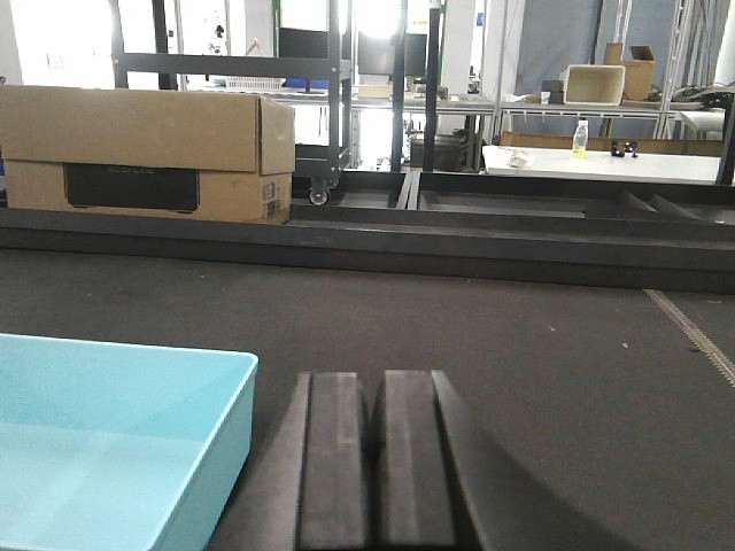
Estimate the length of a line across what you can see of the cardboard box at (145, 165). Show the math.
Actual size ≈ 21.7 cm
Edge pixels: (144, 215), (148, 90)
Size in pixels = √((148 - 144)² + (215 - 90)²) = 125 px
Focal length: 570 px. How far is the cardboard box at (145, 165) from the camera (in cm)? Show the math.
Depth = focal length · actual size / size in pixels = 570 · 21.7 / 125 = 99.0 cm
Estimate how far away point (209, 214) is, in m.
1.015
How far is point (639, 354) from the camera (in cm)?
74.1
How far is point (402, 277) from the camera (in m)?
0.966
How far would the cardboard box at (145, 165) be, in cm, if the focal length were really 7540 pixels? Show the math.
Depth = focal length · actual size / size in pixels = 7540 · 21.7 / 125 = 1308.9 cm
